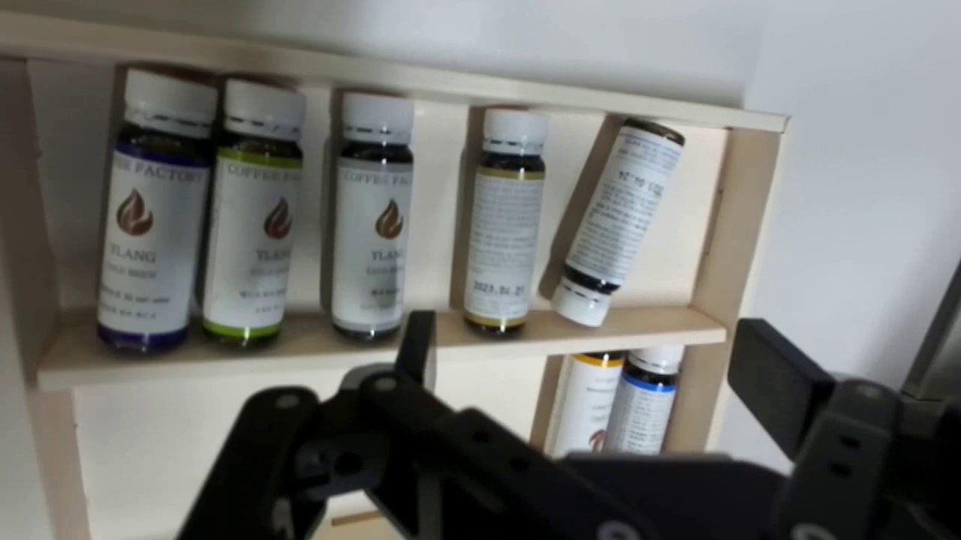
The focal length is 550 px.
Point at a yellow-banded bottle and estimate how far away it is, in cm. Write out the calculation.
Location: (589, 397)
Opposite edges: (560, 397), (611, 410)
Size in pixels = √((611 − 560)² + (410 − 397)²) = 53 px
True size ≈ 2.1 cm
Distance from the camera = focal length × true size ÷ size in pixels = 550 × 2.1 ÷ 53 = 21.8 cm
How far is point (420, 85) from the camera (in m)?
0.163
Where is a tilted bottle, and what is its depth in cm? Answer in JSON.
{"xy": [625, 206], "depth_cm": 20.2}
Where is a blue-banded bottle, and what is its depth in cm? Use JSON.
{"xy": [643, 406], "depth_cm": 23.4}
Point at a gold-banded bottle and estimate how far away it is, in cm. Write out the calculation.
Location: (504, 239)
Opposite edges: (493, 330), (517, 110)
Size in pixels = √((517 − 493)² + (330 − 110)²) = 221 px
True size ≈ 7.6 cm
Distance from the camera = focal length × true size ÷ size in pixels = 550 × 7.6 ÷ 221 = 18.9 cm
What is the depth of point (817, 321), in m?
0.290
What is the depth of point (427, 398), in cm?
11.1
